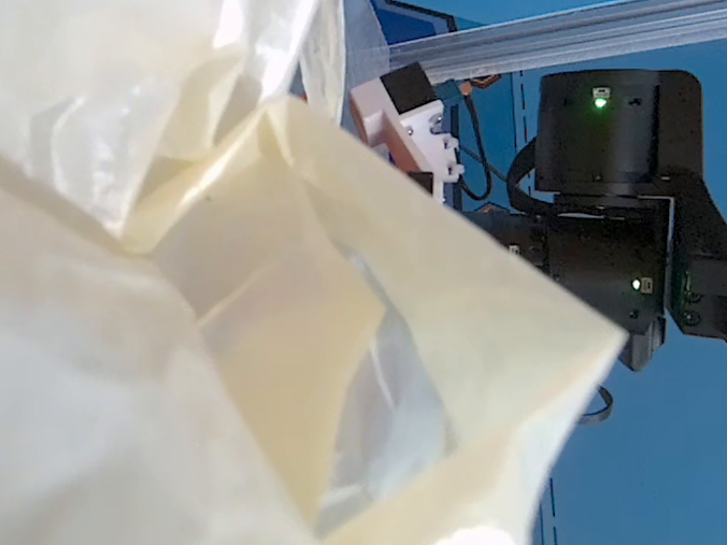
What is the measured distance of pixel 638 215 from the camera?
422 mm

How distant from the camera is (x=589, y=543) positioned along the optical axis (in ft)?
2.77

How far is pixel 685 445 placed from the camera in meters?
0.85

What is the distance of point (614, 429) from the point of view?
2.853ft

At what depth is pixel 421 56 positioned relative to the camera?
1.02 m

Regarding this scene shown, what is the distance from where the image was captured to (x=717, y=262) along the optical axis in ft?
1.26

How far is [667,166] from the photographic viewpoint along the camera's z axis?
408mm

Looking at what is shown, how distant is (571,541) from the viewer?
848mm
